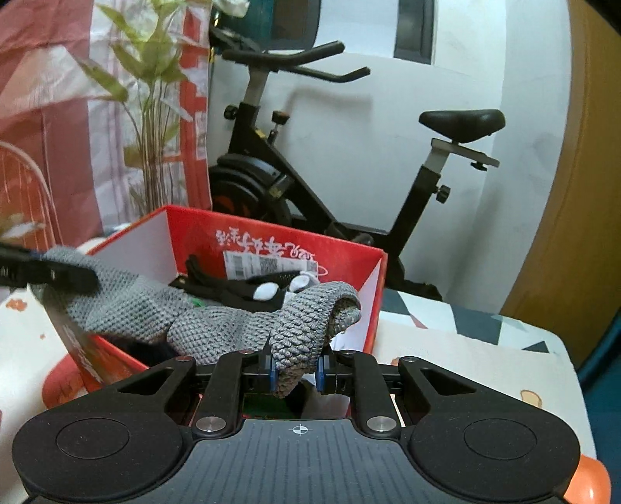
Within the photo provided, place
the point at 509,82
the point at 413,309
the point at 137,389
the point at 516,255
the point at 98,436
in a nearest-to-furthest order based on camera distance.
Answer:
1. the point at 98,436
2. the point at 137,389
3. the point at 413,309
4. the point at 516,255
5. the point at 509,82

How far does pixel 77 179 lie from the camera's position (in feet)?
1.455

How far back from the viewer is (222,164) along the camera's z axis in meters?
0.911

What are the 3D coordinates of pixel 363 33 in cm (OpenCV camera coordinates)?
(26.8, -96.0, 85.7)

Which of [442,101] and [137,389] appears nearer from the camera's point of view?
[137,389]

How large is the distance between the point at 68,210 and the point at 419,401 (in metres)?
0.649

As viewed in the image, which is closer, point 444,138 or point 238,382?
point 238,382

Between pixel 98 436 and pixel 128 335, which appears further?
pixel 128 335

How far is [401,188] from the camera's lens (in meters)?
1.013

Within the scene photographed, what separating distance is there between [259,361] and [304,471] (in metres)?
0.057

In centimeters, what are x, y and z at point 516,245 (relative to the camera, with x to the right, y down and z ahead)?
(52.4, -6.0, 54.6)

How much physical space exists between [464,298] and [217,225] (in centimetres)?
87.6

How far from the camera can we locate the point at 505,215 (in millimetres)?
645

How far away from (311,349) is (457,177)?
1.073 meters

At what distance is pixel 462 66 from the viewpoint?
2.292 ft

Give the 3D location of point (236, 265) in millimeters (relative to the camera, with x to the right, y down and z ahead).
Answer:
(-80, -6, 378)

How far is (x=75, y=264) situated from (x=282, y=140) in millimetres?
1081

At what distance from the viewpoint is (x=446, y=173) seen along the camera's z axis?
93.0 centimetres

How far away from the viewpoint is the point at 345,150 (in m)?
1.026

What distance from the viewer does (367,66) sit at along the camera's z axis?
0.766 m

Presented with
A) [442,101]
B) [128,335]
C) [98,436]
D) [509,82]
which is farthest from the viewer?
[442,101]

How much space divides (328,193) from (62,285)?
3.507 ft

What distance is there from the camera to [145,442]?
46 millimetres
